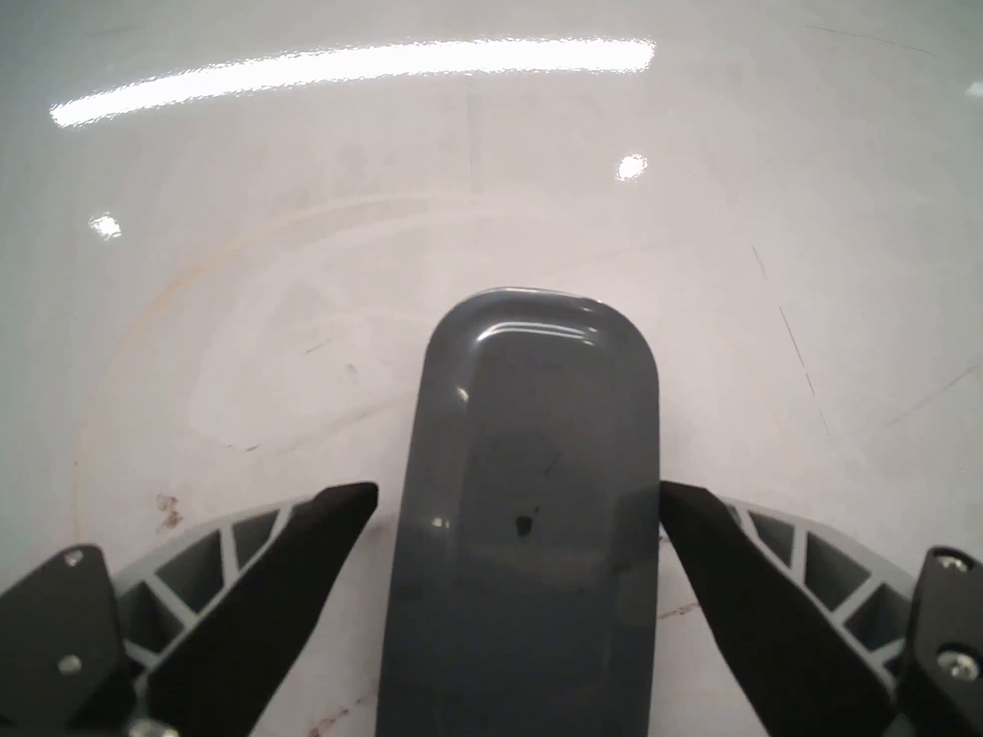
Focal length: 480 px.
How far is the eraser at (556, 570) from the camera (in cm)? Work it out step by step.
Real size ≈ 5.5 cm
Edges: (392, 556), (658, 579)
Size in pixels = √((658 − 392)² + (579 − 556)²) = 267 px
Distance from the camera = focal length × real size / size in pixels = 480 × 5.5 / 267 = 9.9 cm
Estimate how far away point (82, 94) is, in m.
0.15
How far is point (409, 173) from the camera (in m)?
0.16
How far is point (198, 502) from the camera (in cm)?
12.0
